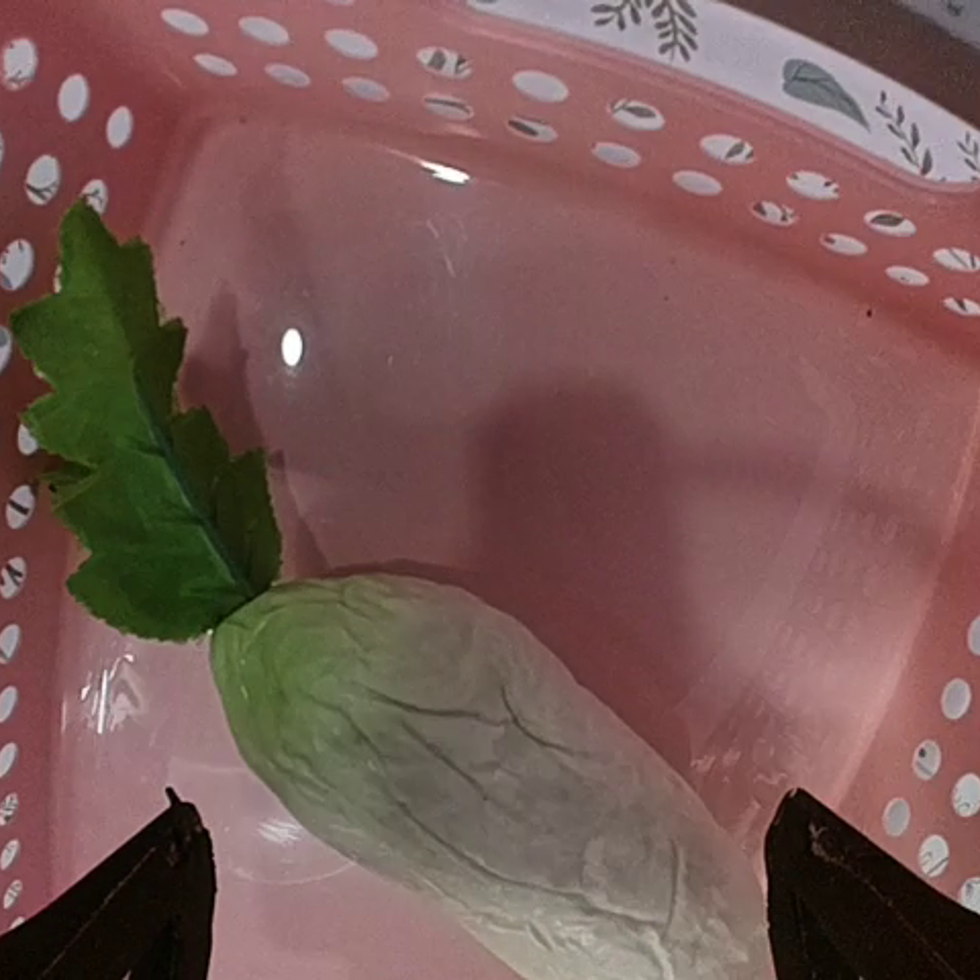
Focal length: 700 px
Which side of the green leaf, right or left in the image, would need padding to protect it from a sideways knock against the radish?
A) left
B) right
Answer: B) right
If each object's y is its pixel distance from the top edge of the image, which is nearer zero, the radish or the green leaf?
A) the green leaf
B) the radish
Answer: A) the green leaf
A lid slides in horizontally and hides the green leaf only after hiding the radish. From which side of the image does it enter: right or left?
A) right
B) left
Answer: A) right
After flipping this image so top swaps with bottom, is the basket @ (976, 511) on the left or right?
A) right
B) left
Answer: A) right
